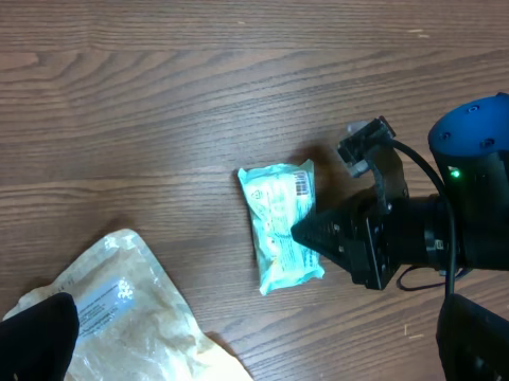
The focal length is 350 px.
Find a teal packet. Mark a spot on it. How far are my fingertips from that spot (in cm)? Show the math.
Where the fingertips would meet: at (249, 312), depth: about 9.5 cm
Teal packet: at (277, 185), depth: about 34.9 cm
Forward = object depth - fingertip depth = 34.9 - 9.5 = 25.4 cm
Right of the fingertips: about 2.6 cm
Down from the fingertips: about -3.9 cm
Straight-line distance = sqrt(forward^2 + right^2 + down^2) = sqrt(25.4^2 + 2.6^2 + (-3.9)^2) = 25.8 cm
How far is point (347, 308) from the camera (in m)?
0.40
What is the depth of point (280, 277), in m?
0.36
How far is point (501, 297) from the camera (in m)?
0.44
